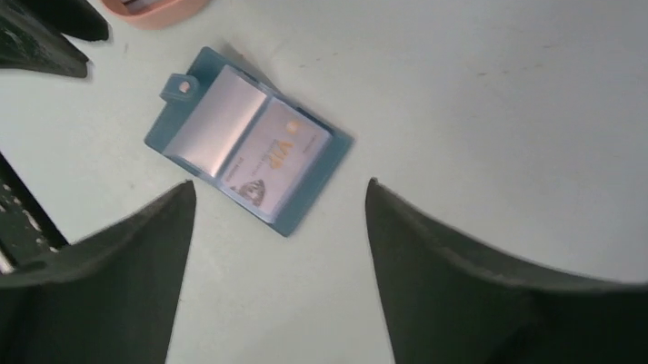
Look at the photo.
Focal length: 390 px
bigger (the whitish credit card or the card holder near (x=233, y=132)) ... the card holder
the whitish credit card depth ... 34.0cm
the salmon-pink rounded tray near (x=184, y=3) / the card holder near (x=233, y=132) distance ... 12.0cm
the whitish credit card width ... 6.0cm
